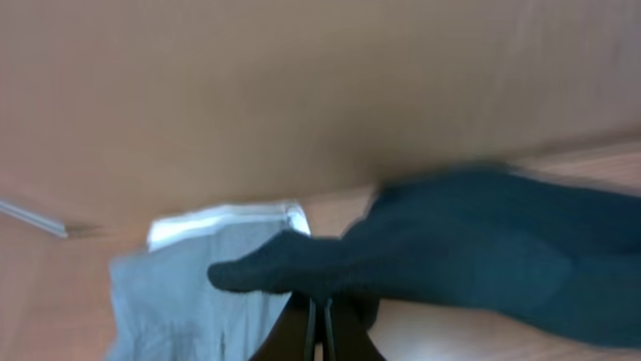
Looking at this photo, what's the depth of the surface at 411,319?
Answer:
~46.1 cm.
What distance separates the surface at 52,104 from the camera?
Answer:
~34.7 cm.
depth of the surface at 450,154
Answer:
~51.9 cm.
The surface at 462,96 is how far from the surface at 559,324?
Answer:
~31.2 cm.
Which of the surface at 596,146 and the surface at 462,96 is at the front, depth-wise?
Answer:
The surface at 462,96.
Who is nearer to the camera, the surface at 559,324 or the surface at 382,46?
Answer:
The surface at 382,46.
